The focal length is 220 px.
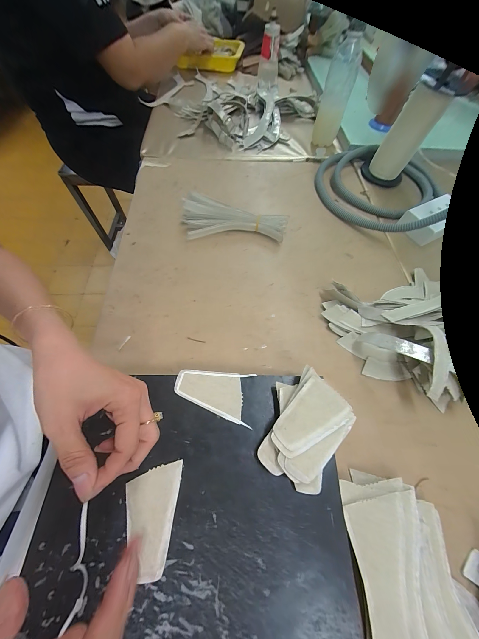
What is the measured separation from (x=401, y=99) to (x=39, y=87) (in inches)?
36.55

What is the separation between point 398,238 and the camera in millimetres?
428

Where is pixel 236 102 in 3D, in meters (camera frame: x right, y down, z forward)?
(-0.009, -0.575, 0.585)

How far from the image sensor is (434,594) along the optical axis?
0.21 meters

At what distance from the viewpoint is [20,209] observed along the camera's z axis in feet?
4.63

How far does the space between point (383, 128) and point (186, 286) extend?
0.65 metres

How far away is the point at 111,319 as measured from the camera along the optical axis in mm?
342

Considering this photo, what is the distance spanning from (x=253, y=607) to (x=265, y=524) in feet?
0.19

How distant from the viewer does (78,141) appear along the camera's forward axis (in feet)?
2.28

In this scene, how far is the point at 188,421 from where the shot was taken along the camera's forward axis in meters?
0.26

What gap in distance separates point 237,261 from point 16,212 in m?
1.84

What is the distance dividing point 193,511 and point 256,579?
80mm

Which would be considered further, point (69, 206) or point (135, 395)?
point (69, 206)

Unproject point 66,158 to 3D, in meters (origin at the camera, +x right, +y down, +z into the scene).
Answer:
(-0.580, -0.539, 0.739)

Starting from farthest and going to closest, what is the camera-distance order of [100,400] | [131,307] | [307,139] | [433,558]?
[307,139] > [131,307] > [433,558] > [100,400]

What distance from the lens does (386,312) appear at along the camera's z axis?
12.59 inches

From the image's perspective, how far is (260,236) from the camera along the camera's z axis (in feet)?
1.39

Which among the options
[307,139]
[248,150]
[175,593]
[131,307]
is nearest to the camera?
[175,593]

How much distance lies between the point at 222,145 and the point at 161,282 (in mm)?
419

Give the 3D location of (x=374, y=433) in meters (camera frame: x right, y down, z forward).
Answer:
(0.174, 0.147, 0.284)

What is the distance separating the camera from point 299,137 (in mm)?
603

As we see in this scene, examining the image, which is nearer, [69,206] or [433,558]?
[433,558]

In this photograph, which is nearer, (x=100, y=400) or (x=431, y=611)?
(x=100, y=400)
